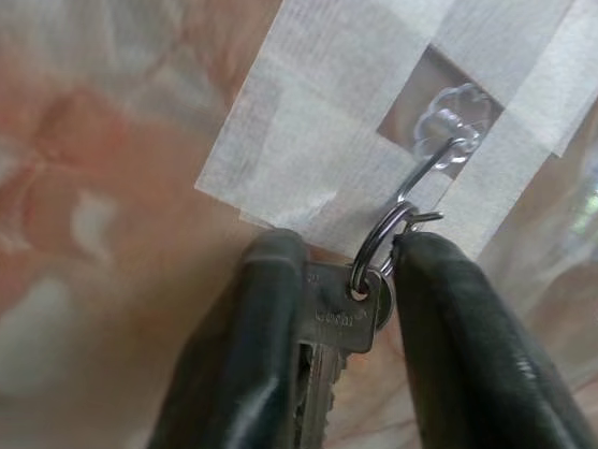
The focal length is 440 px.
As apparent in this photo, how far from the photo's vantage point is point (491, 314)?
0.07 m

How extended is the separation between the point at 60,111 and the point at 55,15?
15mm

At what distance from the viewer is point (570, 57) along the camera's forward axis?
0.366 ft

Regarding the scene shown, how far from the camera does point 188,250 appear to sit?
98 mm

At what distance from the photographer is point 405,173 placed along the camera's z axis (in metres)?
0.11

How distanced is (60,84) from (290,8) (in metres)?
0.04

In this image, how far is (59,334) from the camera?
9.8cm

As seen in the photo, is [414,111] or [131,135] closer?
[131,135]

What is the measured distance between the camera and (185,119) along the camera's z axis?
8.3 cm

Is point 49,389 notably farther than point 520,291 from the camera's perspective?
No

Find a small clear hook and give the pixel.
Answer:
[439, 150]

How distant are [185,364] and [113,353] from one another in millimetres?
40

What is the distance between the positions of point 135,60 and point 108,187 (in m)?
0.03

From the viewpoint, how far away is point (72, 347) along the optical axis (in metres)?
0.10

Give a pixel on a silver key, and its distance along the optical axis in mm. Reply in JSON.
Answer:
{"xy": [336, 320], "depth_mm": 115}

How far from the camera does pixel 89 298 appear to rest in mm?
96

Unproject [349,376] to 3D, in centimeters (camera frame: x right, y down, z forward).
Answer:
(1.7, 5.2, 14.9)

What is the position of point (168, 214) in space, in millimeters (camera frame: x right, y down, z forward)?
(-27, -2, 92)
